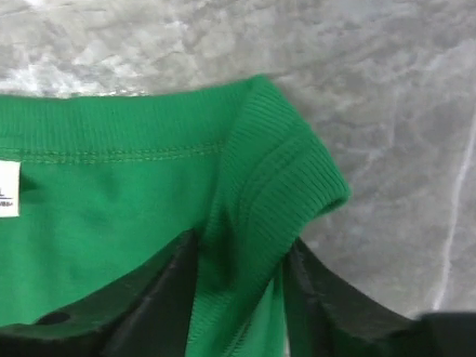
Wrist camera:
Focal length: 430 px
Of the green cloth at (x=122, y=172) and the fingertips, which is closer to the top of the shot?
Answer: the green cloth at (x=122, y=172)
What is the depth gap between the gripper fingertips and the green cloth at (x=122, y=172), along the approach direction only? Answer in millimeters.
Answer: ~14 mm
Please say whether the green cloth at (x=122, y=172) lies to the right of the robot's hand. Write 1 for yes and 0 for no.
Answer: 0
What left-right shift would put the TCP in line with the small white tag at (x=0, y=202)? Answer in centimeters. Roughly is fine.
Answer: 8 cm to the left
